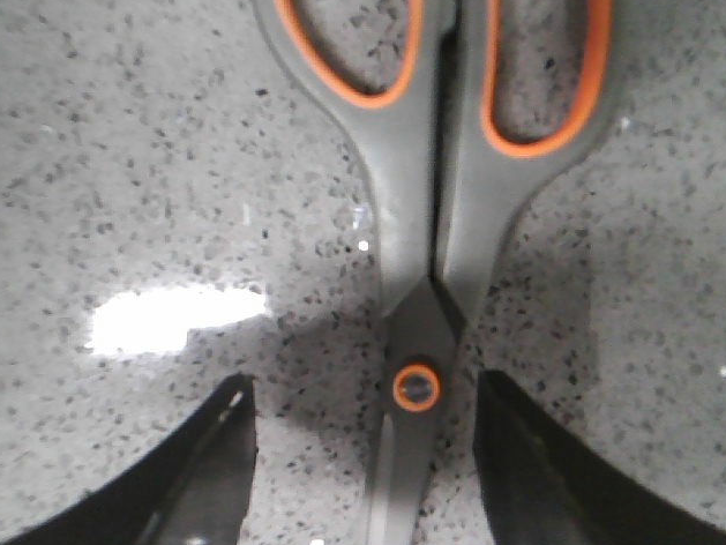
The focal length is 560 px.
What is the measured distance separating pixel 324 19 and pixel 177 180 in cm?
4.9

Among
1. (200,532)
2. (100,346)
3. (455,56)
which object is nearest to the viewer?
(200,532)

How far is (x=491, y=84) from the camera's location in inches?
4.51

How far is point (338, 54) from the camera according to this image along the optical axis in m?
0.119

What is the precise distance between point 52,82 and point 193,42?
0.033 meters

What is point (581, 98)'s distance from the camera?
113mm

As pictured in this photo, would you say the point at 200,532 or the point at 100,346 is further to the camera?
the point at 100,346

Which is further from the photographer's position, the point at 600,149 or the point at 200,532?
the point at 600,149

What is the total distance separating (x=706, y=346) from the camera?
130mm

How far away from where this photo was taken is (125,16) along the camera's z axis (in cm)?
12.6

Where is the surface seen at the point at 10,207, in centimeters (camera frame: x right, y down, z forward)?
(-8.1, -1.5, 13.2)

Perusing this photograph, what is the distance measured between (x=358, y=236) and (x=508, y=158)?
3.7 cm

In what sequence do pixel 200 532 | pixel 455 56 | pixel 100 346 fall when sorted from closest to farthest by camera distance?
1. pixel 200 532
2. pixel 455 56
3. pixel 100 346

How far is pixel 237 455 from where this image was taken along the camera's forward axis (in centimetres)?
9.8

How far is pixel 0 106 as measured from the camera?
0.424ft

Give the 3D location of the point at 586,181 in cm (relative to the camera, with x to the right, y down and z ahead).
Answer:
(5.0, -2.0, 12.6)

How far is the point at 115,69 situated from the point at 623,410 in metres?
0.140

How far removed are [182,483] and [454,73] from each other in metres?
0.090

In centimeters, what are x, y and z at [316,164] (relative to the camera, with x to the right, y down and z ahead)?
(-1.1, -2.5, 12.8)

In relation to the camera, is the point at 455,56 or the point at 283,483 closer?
the point at 455,56

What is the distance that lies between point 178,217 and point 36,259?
35 mm

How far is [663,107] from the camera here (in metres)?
0.124

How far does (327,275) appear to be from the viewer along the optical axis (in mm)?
131
